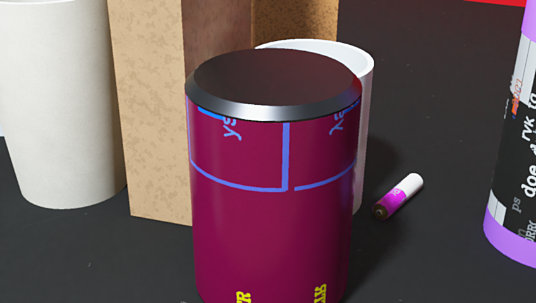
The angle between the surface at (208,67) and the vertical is 90 degrees.
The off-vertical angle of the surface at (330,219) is 0 degrees.
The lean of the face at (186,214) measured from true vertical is 0 degrees.
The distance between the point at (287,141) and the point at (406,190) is 158 millimetres.
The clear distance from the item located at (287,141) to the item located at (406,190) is 44 millimetres.
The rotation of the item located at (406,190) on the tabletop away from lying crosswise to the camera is 52 degrees.
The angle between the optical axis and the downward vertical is 62 degrees.
